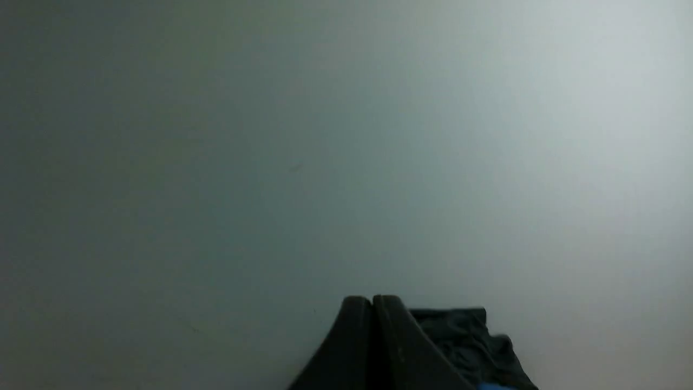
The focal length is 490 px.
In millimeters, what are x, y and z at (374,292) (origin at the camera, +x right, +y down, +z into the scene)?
(10, 52, 289)

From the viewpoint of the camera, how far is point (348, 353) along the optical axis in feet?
0.282

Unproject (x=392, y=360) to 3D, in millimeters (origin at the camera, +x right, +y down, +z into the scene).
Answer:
(6, 27, 85)

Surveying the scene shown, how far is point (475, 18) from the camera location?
1.086 feet

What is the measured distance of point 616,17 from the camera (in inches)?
13.53

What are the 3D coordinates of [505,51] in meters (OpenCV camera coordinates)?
(0.100, -0.102, 0.329)

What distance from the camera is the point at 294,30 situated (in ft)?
1.029

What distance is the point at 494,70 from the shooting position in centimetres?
32.5

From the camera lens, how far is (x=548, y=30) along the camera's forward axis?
1.101 feet

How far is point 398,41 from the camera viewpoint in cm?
32.1

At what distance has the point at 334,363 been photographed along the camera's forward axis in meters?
0.082

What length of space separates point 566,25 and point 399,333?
0.315 m

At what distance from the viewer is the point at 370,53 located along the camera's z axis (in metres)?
0.317
